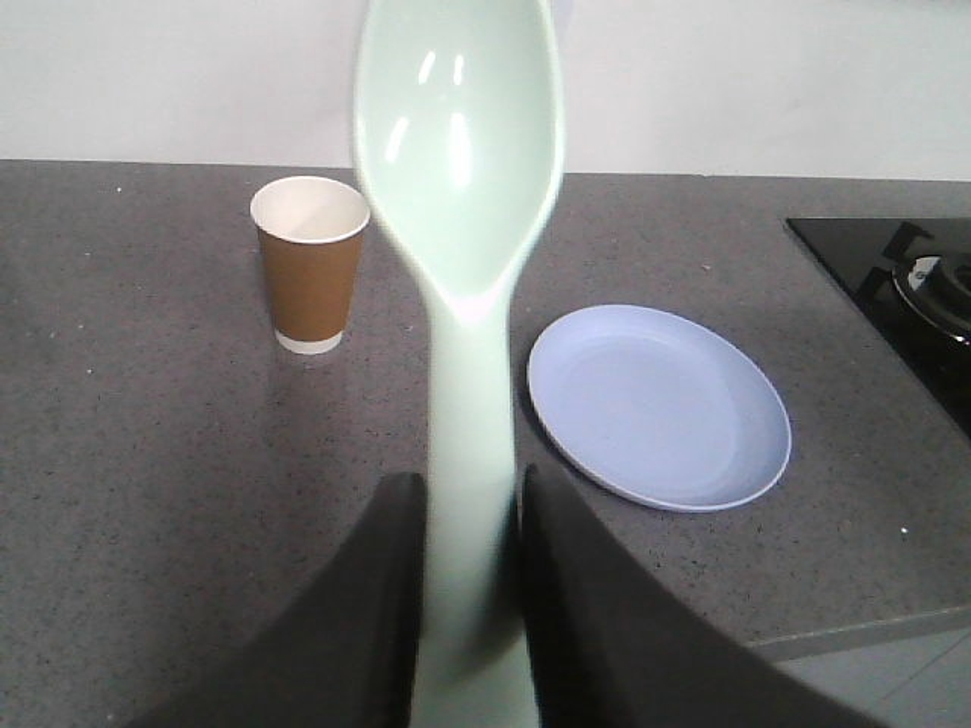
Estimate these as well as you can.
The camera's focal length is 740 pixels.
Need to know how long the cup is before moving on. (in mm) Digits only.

143

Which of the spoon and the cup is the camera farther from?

cup

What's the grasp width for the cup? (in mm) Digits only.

74

